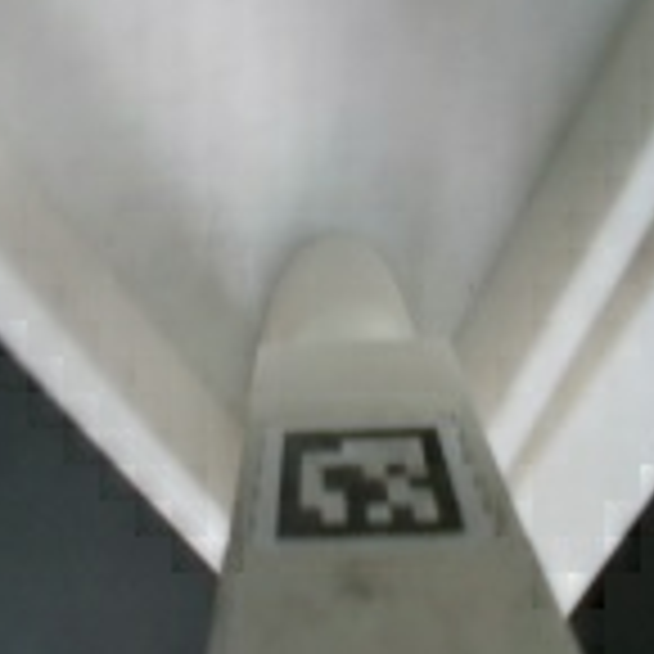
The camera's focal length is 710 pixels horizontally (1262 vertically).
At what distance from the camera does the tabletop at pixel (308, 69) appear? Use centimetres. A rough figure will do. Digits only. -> 14
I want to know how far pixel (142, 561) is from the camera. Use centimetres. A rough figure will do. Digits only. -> 16
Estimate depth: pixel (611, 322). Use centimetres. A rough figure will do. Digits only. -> 13
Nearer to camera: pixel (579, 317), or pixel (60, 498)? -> pixel (579, 317)
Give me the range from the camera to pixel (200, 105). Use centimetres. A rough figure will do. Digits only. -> 14
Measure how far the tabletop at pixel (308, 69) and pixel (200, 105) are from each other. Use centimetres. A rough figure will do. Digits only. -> 2
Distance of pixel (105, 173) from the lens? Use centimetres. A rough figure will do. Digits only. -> 14
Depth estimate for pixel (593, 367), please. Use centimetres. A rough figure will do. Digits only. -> 13
